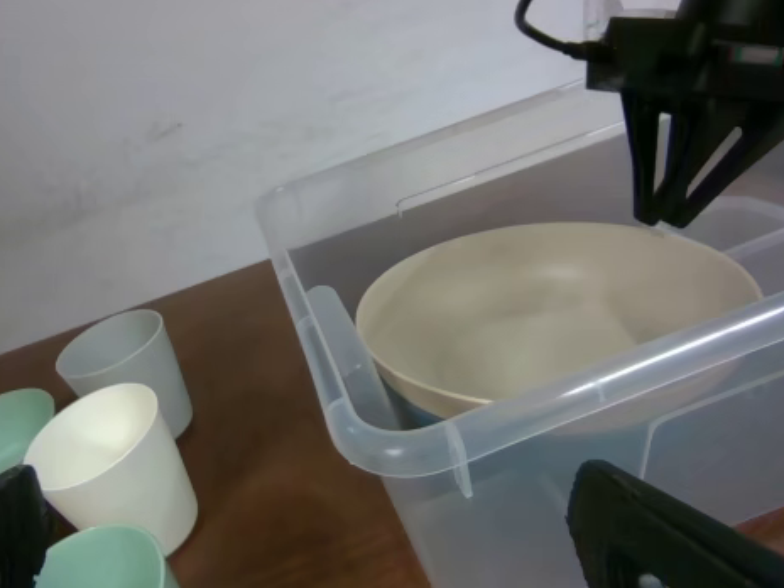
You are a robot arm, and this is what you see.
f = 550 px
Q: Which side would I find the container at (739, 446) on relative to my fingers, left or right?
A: right
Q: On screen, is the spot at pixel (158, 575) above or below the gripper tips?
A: Below
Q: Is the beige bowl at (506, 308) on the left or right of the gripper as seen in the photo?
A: right
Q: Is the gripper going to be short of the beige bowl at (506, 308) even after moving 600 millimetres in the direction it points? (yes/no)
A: No
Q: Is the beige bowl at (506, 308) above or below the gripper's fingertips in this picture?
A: Above
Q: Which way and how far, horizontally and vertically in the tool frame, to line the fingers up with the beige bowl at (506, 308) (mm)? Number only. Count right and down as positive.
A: [130, 97]
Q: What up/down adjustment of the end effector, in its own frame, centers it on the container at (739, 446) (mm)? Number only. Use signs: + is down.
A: 66
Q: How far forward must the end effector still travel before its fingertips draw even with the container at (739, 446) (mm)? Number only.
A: 86
